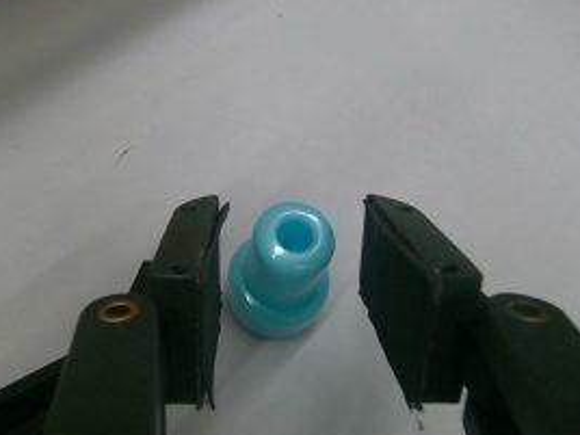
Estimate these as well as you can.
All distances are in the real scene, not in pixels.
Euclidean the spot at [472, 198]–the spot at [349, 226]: 4.4 cm
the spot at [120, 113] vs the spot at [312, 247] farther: the spot at [120, 113]
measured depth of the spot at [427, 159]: 16.3 cm
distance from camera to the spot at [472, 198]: 15.9 cm
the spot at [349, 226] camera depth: 14.6 cm
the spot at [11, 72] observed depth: 15.1 cm
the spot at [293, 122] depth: 16.1 cm
